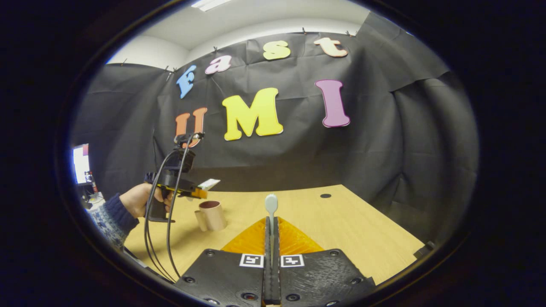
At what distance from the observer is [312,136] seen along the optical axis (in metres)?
0.65

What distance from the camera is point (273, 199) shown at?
0.14 meters

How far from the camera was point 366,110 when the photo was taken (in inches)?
22.10

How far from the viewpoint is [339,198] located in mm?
502

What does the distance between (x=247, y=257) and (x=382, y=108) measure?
0.85 meters

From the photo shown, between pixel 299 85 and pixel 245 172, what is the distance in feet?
2.08

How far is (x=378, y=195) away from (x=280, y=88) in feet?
2.95

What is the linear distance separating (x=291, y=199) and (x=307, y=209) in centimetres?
12.2

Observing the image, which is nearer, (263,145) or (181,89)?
(263,145)

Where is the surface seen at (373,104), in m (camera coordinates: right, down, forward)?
(0.537, -0.326, 0.540)

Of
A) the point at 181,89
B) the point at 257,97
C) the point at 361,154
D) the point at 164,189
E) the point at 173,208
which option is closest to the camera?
the point at 164,189

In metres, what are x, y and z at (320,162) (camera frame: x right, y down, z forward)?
(0.236, 0.031, 0.667)

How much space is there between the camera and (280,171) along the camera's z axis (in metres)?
0.71

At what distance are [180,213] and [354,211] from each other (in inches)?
26.35

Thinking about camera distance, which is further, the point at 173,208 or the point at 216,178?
the point at 216,178

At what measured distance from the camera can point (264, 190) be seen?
73.2 centimetres

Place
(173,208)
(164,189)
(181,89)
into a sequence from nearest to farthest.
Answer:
(164,189) → (173,208) → (181,89)

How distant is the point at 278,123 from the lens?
2.281 feet

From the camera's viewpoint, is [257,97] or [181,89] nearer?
[257,97]

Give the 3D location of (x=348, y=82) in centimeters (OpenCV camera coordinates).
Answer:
(41.0, -47.0, 56.5)

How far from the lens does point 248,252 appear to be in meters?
0.08

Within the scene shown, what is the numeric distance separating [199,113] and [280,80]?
1.948 ft

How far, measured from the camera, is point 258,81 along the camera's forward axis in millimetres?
727
